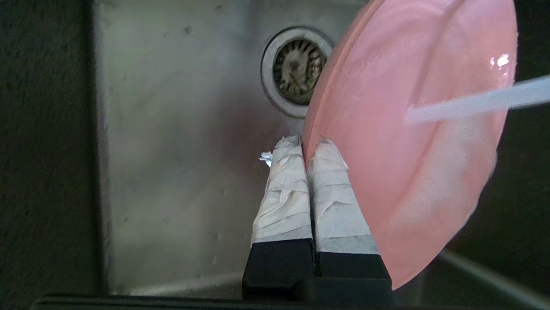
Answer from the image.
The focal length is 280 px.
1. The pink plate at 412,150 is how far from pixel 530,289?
Best guess: 32.0 centimeters.
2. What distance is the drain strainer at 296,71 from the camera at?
Somewhere near 39.0 centimeters.
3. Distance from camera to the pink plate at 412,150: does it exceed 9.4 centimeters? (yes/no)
Yes.
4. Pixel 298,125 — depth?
Roughly 39.6 centimeters from the viewpoint.
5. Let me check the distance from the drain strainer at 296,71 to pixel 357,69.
I'd say 25.7 centimeters.
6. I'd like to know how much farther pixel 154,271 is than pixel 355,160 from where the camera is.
17.3 centimeters more distance.
